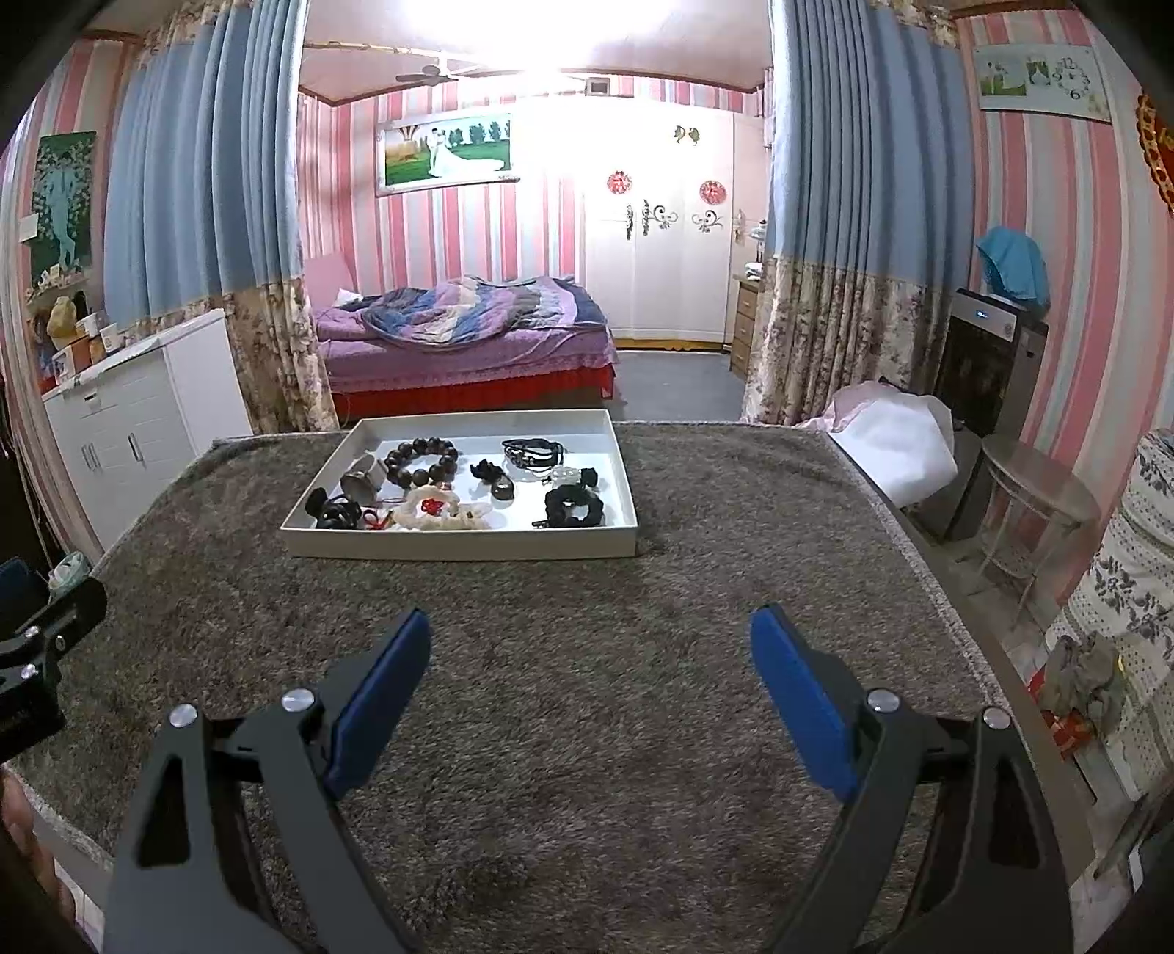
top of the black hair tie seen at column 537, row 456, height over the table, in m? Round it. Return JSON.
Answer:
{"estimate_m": 0.02}
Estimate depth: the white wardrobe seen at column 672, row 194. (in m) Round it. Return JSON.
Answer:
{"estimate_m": 3.03}
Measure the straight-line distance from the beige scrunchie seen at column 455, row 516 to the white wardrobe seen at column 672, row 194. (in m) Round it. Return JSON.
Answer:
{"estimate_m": 3.59}
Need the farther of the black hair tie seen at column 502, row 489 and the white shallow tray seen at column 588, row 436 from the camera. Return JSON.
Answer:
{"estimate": "white shallow tray"}
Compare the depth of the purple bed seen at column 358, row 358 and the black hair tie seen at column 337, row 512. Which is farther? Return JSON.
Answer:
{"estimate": "purple bed"}
